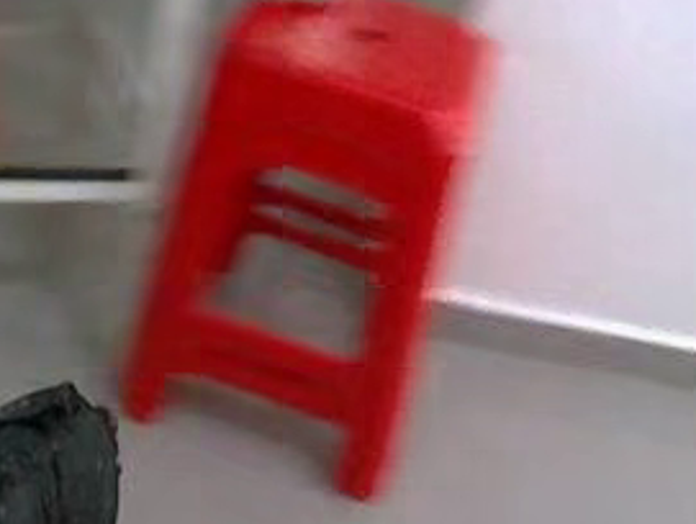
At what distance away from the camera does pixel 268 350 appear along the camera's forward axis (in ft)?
3.48

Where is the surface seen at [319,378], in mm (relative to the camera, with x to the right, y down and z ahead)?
(-28, 120, 1056)

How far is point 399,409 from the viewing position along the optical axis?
1.05m

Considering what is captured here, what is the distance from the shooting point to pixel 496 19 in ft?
3.72

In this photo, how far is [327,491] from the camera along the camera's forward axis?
3.698 ft

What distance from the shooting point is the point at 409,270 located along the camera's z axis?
971 millimetres

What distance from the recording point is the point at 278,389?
1074 millimetres

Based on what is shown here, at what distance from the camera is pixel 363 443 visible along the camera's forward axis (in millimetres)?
1067

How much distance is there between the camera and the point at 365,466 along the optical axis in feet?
3.55

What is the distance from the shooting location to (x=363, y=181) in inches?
37.31

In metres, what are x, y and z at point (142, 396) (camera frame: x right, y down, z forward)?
(-0.220, 0.146, 1.120)

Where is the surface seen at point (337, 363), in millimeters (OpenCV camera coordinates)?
(-10, 103, 1046)

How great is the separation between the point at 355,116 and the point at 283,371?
0.28 meters
